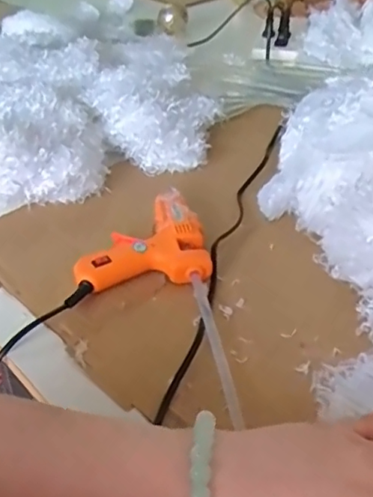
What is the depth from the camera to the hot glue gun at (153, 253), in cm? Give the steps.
Opposite edges: (73, 266), (212, 265)
Actual size across the line of sight ~ 12.4 cm
Size in the image = sqrt((212 - 73)**2 + (266 - 265)**2) = 139 px
Focal length ~ 580 px
Depth = focal length * actual size / size in the image = 580 * 12.4 / 139 = 51.7 cm
